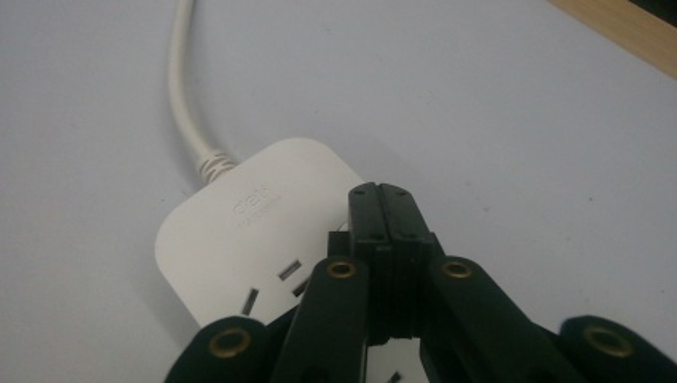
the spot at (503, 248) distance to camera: 15.1 centimeters
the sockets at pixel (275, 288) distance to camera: 10.4 centimeters
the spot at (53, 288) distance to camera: 12.4 centimeters
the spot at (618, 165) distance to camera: 18.1 centimeters
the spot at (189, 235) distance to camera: 10.7 centimeters
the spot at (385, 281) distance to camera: 7.7 centimeters
